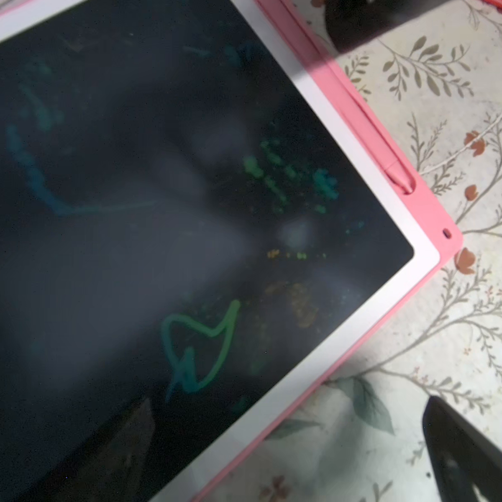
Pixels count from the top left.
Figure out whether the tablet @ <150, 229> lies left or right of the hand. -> left
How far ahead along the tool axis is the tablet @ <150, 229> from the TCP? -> around 1.5 inches
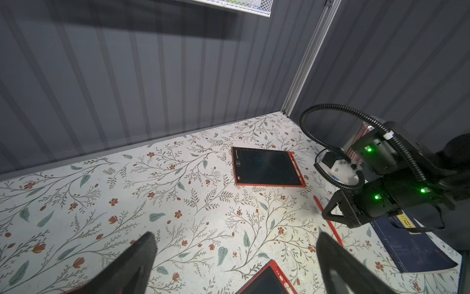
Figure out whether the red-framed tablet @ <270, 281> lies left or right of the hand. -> right
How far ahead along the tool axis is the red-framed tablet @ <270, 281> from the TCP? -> around 4.3 inches
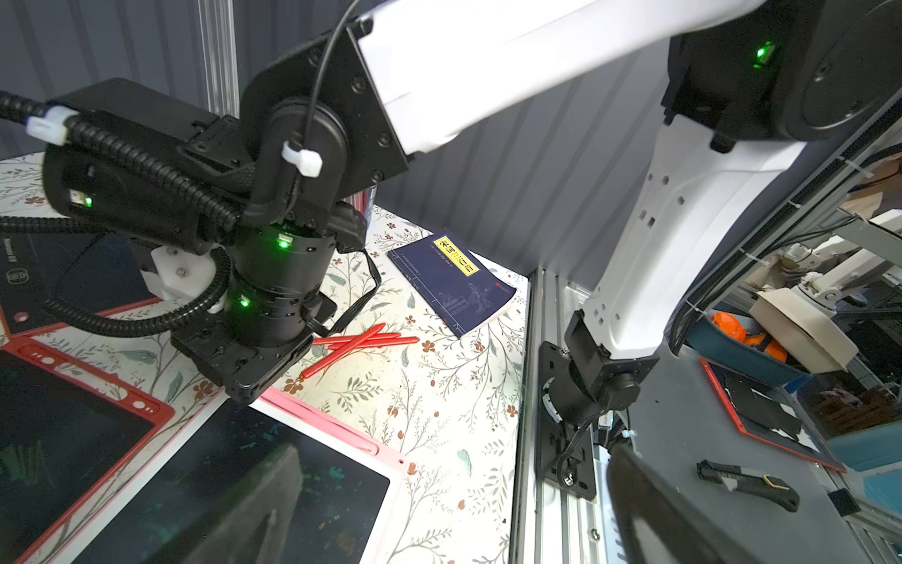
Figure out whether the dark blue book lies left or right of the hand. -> right
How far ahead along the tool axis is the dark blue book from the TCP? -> around 14.5 inches
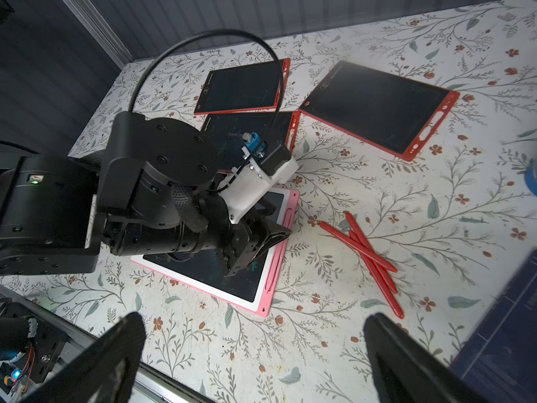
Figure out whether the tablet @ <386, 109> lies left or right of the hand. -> right
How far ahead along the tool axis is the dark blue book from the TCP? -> around 2.8 inches
